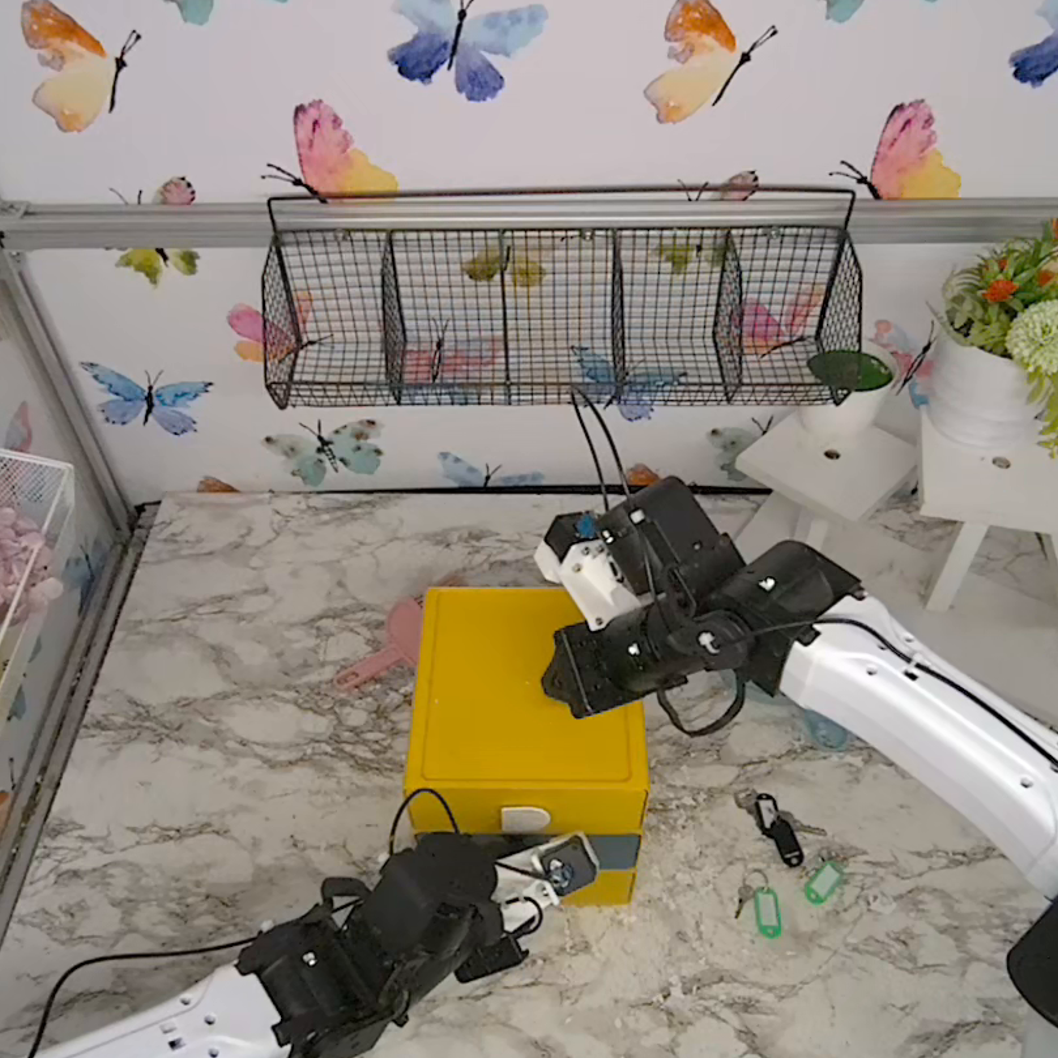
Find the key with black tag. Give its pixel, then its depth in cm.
(785, 832), 96.0 cm
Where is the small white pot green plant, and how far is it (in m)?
(848, 383), 1.036 m
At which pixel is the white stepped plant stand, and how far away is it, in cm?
(969, 490), 94.0 cm
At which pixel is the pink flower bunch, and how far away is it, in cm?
(0, 555), 70.4 cm
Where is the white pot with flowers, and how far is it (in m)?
(1011, 365), 0.866 m
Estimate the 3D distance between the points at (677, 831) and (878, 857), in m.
0.193
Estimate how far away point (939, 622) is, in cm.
110.5
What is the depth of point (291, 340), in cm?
102.9
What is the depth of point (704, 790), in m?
0.990
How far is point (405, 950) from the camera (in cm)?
60.5
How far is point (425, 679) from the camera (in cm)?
80.2
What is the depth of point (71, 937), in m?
0.898
